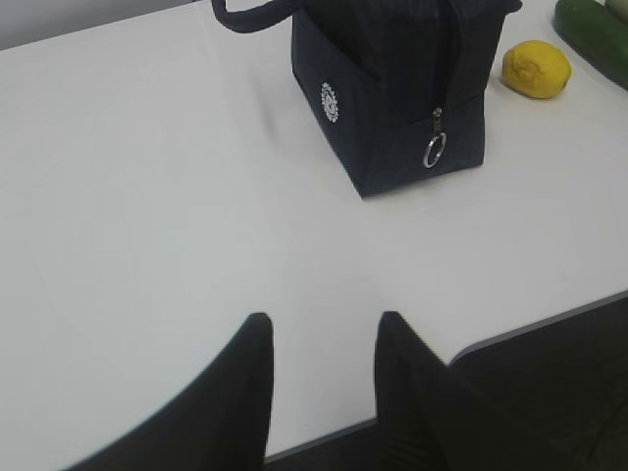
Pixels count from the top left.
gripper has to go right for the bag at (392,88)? Yes.
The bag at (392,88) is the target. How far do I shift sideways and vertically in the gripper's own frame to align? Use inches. Move the gripper 2.1 in right and 1.4 in up.
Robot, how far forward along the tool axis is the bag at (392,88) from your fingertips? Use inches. 10.6 in more.
